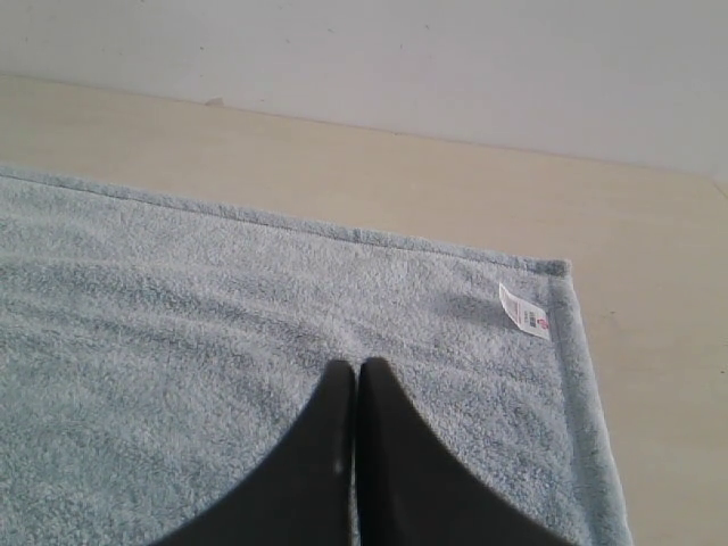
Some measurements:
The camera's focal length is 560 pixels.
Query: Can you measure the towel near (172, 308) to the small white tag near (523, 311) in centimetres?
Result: 25.3 centimeters.
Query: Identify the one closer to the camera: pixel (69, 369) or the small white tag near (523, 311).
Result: Pixel (69, 369).
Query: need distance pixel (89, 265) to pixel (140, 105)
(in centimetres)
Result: 32.5 centimeters.
